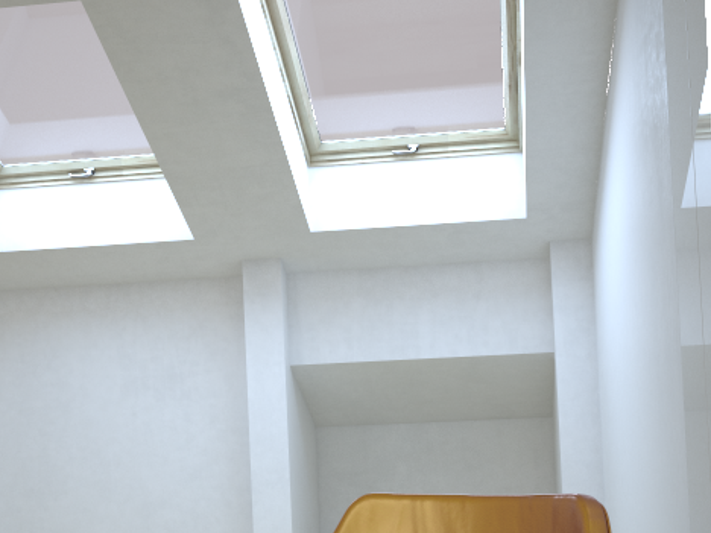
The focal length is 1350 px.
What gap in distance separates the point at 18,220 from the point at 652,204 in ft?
12.0

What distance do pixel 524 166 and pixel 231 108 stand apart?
1427 millimetres

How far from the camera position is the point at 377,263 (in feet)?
22.9

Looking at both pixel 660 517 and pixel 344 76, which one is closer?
pixel 660 517

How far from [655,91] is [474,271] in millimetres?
2849

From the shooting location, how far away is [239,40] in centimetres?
535

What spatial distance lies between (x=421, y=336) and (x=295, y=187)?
1.15m

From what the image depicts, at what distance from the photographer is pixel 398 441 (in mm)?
7758

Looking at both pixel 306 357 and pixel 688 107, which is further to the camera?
pixel 306 357

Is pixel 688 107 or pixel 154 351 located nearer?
pixel 688 107

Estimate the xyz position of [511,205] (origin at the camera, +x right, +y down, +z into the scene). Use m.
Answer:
(0.75, -0.29, 6.60)

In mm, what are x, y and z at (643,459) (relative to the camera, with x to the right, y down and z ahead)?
(1043, 701, 4884)

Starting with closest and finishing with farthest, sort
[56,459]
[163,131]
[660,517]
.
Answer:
[660,517] < [163,131] < [56,459]

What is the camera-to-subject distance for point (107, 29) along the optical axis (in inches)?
208

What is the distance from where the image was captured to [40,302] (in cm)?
722

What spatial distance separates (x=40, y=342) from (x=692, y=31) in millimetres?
4665

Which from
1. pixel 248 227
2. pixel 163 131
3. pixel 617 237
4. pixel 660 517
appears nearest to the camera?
pixel 660 517

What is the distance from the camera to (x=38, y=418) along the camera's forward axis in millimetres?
7150

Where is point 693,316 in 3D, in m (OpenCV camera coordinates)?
(0.88, 0.13, 3.55)

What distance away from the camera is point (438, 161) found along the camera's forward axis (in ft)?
21.8

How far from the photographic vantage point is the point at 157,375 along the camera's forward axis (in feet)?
23.3

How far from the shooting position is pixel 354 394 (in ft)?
24.2

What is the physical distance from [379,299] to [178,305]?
1.07 meters
